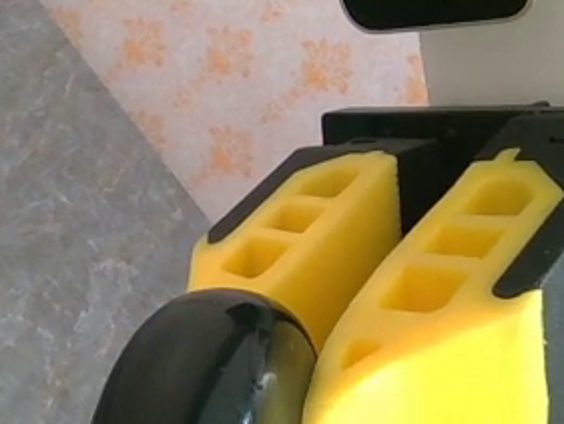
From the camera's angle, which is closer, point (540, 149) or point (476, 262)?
point (476, 262)

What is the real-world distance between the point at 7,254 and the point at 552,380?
0.43 m

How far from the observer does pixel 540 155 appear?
0.14m

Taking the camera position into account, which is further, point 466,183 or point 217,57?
point 217,57

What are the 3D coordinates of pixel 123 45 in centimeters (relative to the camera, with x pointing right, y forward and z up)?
(-16.1, 78.5, 16.9)

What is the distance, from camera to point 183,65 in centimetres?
76.7

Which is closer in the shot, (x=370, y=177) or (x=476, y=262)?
(x=476, y=262)

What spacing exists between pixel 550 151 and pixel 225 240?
0.06m

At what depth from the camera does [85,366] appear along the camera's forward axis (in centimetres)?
48.3

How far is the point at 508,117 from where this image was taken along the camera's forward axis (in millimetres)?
160

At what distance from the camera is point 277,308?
101mm

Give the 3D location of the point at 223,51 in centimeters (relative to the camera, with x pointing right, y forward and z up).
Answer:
(-5.7, 75.1, 15.3)

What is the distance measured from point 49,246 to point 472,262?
448 mm

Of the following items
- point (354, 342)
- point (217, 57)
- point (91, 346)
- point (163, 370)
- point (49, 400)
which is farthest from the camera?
point (217, 57)

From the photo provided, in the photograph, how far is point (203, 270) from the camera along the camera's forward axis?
0.463 feet

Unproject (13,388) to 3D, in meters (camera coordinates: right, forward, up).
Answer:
(-0.150, 0.427, -0.099)

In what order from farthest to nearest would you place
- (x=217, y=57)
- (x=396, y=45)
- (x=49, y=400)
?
(x=217, y=57) > (x=396, y=45) > (x=49, y=400)

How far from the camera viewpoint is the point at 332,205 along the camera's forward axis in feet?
0.48

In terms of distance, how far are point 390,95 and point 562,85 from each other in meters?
0.55

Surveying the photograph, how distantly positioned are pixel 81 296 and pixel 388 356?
0.44 m

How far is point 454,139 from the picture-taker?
0.17 m

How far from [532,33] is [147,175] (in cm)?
54.7

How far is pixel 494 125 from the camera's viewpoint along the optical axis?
16.2 cm
